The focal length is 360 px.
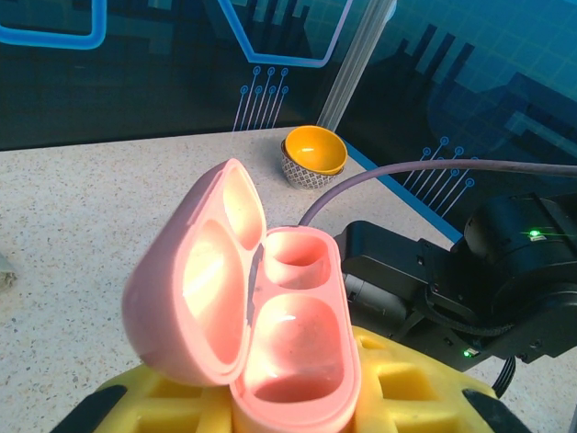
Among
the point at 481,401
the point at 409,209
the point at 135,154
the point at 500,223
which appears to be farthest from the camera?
the point at 409,209

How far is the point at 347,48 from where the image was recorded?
0.801 metres

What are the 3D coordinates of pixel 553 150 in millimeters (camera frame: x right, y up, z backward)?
(454, 113, -607)

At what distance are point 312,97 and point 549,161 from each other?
490mm

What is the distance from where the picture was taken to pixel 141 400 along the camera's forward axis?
6.1 cm

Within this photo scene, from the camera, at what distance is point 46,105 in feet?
1.583

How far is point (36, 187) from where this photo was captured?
45.1cm

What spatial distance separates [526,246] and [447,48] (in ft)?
2.089

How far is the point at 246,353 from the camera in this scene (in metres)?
0.064

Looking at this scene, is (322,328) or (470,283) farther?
(470,283)

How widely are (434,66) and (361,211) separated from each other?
334mm

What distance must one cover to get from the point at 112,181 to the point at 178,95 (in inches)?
7.70

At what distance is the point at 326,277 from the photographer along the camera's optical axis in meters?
0.082

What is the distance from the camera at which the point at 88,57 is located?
0.477 meters

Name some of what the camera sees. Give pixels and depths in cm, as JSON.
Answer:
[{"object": "open charging case", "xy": [292, 356], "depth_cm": 6.8}]

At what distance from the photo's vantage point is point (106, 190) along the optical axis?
19.24 inches

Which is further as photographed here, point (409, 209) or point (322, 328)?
point (409, 209)

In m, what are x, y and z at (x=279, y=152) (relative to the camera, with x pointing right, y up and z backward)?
(-0.018, 0.131, -0.730)
